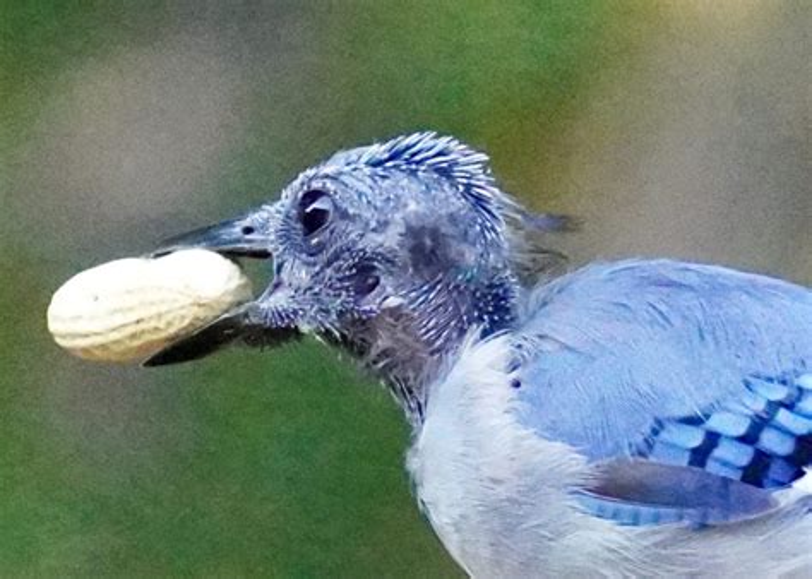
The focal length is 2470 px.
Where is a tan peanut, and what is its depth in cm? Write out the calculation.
Position in the image: (143, 304)
Endpoints: (48, 328), (247, 278)
Size in pixels = √((247 - 48)² + (328 - 278)²) = 205 px
True size ≈ 3.3 cm
Distance = focal length · true size / size in pixels = 2470 · 3.3 / 205 = 39.8 cm
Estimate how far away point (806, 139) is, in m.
0.521
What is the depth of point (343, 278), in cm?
37.7
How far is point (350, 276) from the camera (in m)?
0.377
